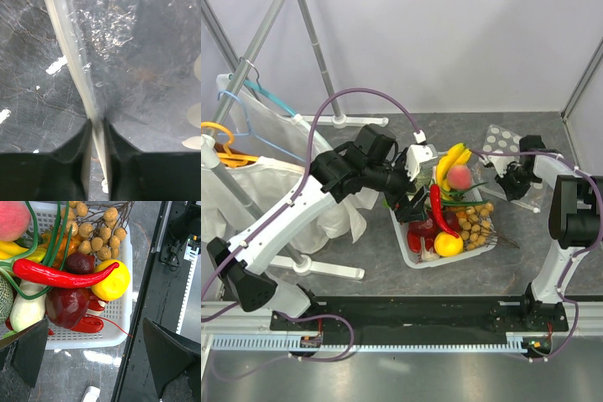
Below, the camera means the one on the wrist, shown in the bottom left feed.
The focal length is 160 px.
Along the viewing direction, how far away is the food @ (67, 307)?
267 mm.
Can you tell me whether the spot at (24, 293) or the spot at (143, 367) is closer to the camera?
The spot at (24, 293).
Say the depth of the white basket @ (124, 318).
325 mm.
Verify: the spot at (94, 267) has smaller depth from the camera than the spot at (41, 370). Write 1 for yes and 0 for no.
1
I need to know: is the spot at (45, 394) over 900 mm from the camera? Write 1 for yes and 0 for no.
0
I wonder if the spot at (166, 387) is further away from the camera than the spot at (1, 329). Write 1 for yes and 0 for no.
0
